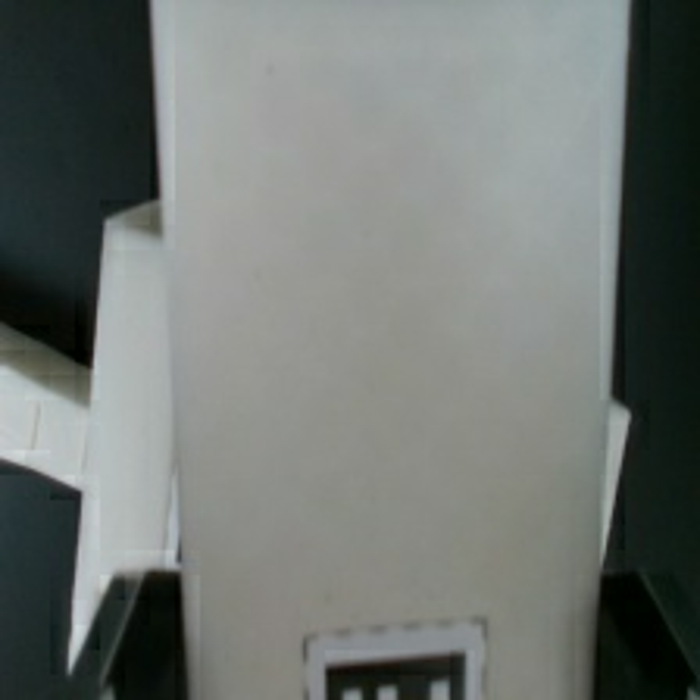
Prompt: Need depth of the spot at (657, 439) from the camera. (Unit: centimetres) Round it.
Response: 27

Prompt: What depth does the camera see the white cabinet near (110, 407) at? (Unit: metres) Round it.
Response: 0.12

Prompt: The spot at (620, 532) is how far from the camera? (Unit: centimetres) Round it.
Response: 27

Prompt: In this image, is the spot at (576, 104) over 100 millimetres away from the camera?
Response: no

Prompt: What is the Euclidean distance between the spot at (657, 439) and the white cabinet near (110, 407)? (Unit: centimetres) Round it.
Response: 27

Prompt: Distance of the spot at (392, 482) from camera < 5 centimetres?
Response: no

